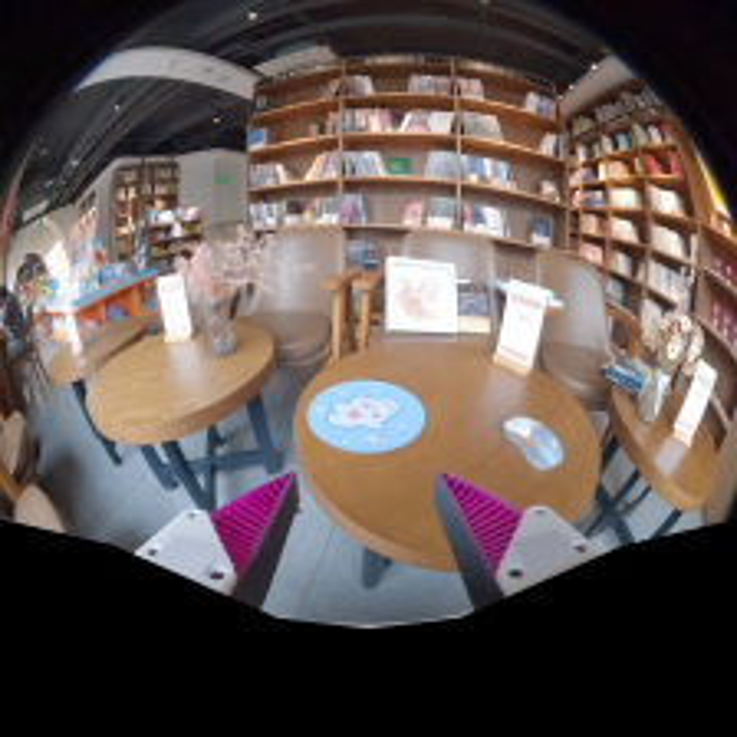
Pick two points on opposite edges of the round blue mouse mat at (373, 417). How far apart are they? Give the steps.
Actual size ≈ 20.1 cm
Endpoints: (307, 417), (422, 417)
Size in the image = 422 - 307 = 115 px
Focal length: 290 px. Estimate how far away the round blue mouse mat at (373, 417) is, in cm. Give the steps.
Depth = focal length · actual size / size in the image = 290 · 20.1 / 115 = 50.7 cm
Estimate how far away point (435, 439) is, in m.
0.449
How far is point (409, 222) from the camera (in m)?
2.066
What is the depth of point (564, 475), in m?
0.358
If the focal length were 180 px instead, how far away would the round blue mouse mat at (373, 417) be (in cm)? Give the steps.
Depth = focal length · actual size / size in the image = 180 · 20.1 / 115 = 31.5 cm
